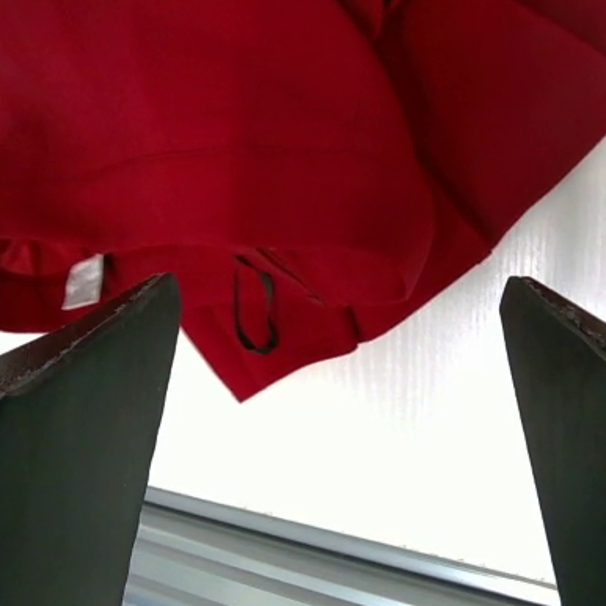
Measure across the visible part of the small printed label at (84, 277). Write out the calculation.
Actual size: about 3.1 cm
Opposite edges: (81, 307), (86, 260)
Size in pixels = sqrt((86 - 81)^2 + (307 - 260)^2) = 47 px
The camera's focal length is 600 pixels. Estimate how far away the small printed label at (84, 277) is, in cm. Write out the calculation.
Depth = focal length * actual size / size in pixels = 600 * 3.1 / 47 = 39.6 cm
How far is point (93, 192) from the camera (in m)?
0.310
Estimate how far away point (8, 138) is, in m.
0.358
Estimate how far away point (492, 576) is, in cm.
31.1
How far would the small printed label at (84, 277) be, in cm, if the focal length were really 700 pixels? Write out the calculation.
Depth = focal length * actual size / size in pixels = 700 * 3.1 / 47 = 46.2 cm
